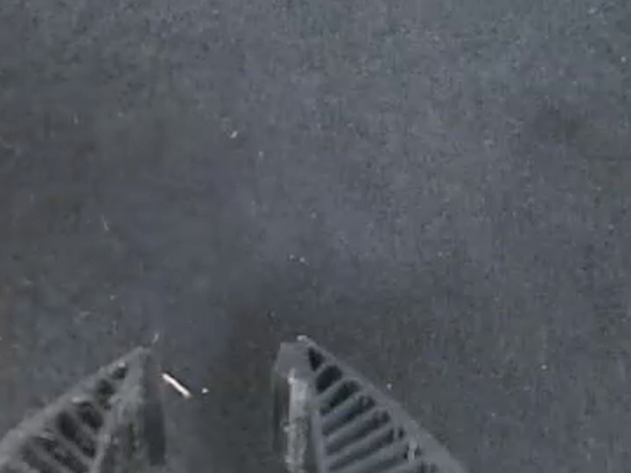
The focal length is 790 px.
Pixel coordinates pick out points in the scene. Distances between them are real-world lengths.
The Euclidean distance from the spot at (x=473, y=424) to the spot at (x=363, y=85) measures 0.07 m.
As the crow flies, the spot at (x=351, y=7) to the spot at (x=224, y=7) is 0.03 m.
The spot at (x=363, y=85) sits 0.16 m from the camera.
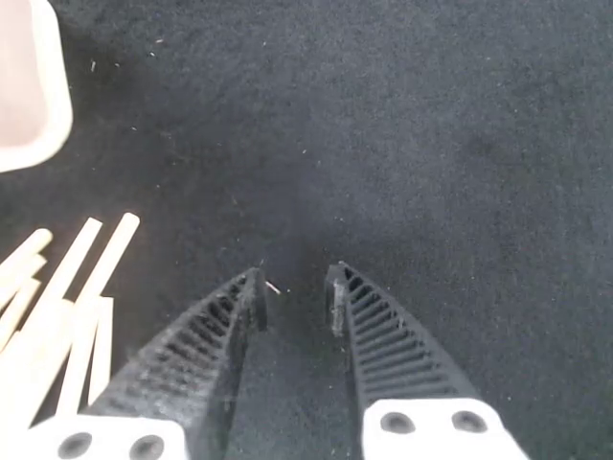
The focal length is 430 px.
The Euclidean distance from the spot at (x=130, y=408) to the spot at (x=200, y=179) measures 0.09 m.
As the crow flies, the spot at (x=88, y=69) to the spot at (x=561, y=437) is 0.21 m.
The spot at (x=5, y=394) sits 0.14 m from the camera.
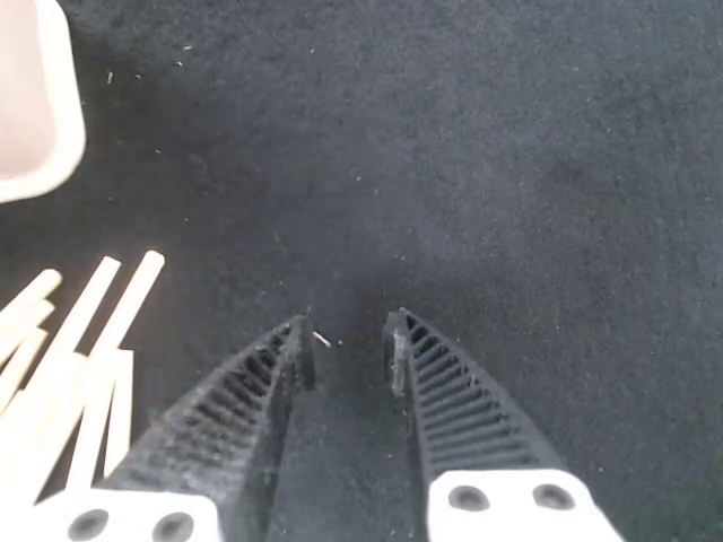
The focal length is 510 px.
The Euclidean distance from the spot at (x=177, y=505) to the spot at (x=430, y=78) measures 0.14 m.
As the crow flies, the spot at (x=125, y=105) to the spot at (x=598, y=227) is 0.15 m.
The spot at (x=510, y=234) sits 0.16 m from the camera.
